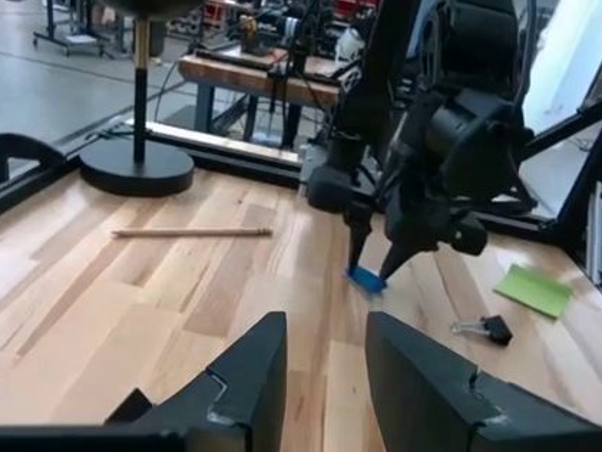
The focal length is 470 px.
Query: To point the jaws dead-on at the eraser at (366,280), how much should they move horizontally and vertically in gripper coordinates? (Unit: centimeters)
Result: It's 7 cm to the right and 15 cm down.
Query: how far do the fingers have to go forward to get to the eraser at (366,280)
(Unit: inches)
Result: 15 in along the approach axis.
